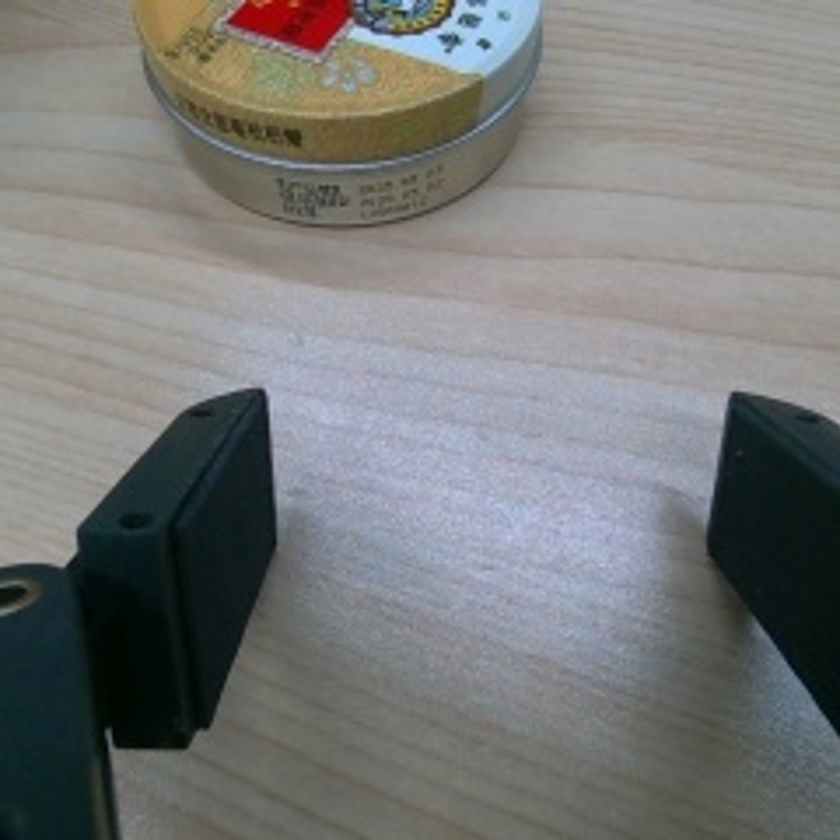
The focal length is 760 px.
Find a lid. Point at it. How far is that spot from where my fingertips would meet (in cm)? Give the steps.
Where the fingertips would meet: pixel (493, 464), depth ≈ 11.2 cm
Lid: pixel (316, 78), depth ≈ 11.9 cm
Ahead = object depth - fingertip depth = 11.9 - 11.2 = 0.7 cm
Right of the fingertips ≈ -2.7 cm
Down from the fingertips ≈ -6.0 cm
Total distance = sqrt(ahead^2 + right^2 + down^2) = sqrt(0.7^2 + (-2.7)^2 + (-6.0)^2) = 6.6 cm
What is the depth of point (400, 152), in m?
0.12
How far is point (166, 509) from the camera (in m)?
0.07
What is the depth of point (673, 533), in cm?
10.8
